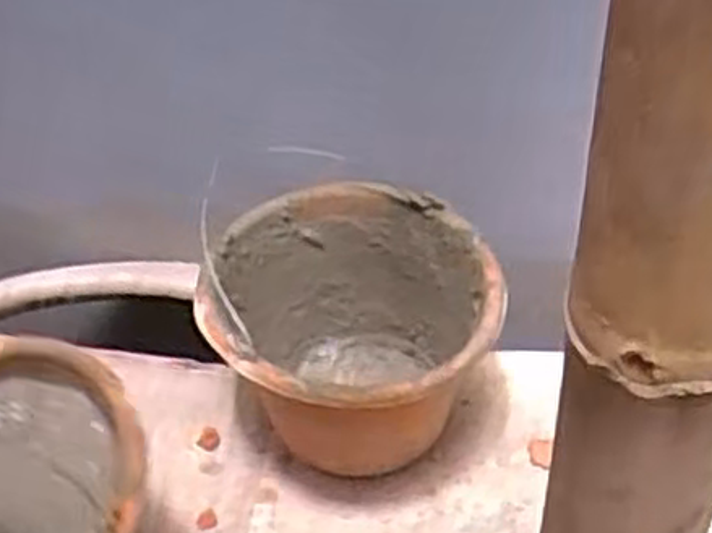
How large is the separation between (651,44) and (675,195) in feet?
0.156

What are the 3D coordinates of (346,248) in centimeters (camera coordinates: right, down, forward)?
(-0.9, -1.6, 100.6)

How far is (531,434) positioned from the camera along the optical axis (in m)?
0.973

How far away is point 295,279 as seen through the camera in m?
1.001

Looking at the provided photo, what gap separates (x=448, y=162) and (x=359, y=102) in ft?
0.356

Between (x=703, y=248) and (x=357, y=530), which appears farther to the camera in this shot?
(x=357, y=530)

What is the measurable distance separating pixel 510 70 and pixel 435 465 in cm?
37.3

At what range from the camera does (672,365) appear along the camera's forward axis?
37.1 cm

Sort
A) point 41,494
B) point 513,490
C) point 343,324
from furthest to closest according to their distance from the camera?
1. point 343,324
2. point 513,490
3. point 41,494

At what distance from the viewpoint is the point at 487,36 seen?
1.029 m

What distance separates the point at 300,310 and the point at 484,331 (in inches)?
9.01

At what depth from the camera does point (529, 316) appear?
1.196 metres

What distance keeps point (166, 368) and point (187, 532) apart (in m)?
0.173

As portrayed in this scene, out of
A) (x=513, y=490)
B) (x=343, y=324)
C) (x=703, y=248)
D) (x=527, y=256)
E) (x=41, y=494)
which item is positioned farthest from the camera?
(x=527, y=256)

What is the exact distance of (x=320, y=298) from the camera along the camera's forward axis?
1039 millimetres

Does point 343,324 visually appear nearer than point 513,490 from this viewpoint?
No

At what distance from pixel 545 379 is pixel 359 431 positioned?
177 mm

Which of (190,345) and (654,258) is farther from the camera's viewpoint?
(190,345)

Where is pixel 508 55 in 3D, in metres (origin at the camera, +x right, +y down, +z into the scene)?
(0.140, -0.194, 1.039)

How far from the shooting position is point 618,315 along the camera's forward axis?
0.370 meters

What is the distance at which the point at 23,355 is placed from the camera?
2.687ft

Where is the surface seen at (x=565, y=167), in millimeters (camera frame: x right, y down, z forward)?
(205, -97, 1106)

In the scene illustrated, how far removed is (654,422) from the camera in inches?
15.47
